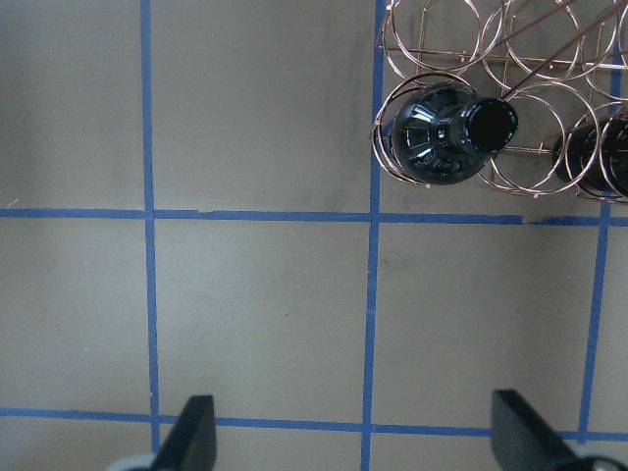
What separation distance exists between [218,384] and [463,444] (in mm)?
287

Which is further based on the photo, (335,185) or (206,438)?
(335,185)

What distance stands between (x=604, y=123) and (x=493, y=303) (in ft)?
0.698

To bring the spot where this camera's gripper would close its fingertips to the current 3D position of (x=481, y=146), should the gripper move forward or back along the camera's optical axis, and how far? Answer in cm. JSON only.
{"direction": "forward", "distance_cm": 6.7}

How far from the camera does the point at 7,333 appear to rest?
1.736 ft

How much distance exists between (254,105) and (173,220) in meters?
0.153

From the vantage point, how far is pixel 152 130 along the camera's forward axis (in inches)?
19.30

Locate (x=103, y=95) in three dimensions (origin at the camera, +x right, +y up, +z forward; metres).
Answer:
(-0.228, 0.150, 0.488)

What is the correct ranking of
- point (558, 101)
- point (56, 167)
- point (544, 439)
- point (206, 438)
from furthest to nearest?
point (56, 167) > point (558, 101) > point (206, 438) > point (544, 439)

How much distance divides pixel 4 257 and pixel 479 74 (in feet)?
1.829

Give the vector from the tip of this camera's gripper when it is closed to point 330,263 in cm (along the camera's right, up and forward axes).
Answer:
(0.4, 2.7, 33.8)

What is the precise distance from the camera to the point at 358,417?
0.518 meters

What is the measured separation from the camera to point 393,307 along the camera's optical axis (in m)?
0.500

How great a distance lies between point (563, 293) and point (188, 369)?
0.422 meters

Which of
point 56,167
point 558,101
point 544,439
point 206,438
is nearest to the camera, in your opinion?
point 544,439

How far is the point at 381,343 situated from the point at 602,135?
11.48 inches

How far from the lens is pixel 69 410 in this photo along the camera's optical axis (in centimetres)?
53.7

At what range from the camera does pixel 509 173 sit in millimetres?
476

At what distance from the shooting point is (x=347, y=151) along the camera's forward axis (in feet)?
1.580

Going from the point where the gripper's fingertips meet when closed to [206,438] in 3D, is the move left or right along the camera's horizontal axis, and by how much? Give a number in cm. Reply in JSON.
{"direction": "left", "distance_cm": 4.4}

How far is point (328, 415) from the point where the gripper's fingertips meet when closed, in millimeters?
389

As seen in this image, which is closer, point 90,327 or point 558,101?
point 558,101

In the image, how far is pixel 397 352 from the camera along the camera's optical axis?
0.506 metres

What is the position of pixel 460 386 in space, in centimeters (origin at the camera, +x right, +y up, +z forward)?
(16.1, -16.7, 50.7)

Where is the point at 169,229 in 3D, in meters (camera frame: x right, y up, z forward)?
(-0.162, 0.007, 0.503)

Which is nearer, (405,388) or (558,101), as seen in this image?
(558,101)

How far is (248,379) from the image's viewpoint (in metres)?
0.520
